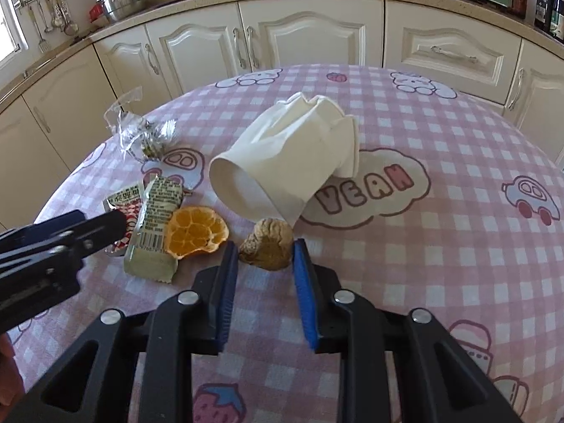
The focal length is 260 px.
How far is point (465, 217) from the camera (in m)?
0.13
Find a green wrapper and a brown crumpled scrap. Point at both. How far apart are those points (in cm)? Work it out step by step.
Green wrapper: at (156, 234), depth ≈ 14.6 cm
Brown crumpled scrap: at (267, 238), depth ≈ 11.9 cm
Difference in the image plane ≈ 6.7 cm
Depth difference = 14.6 - 11.9 = 2.7 cm
Distance = √(difference in the image plane² + depth difference²) = √(6.7² + 2.7²) = 7.2 cm
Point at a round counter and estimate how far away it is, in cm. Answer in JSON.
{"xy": [470, 238], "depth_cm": 11.9}
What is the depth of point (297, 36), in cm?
64.1
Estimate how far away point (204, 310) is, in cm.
7.8
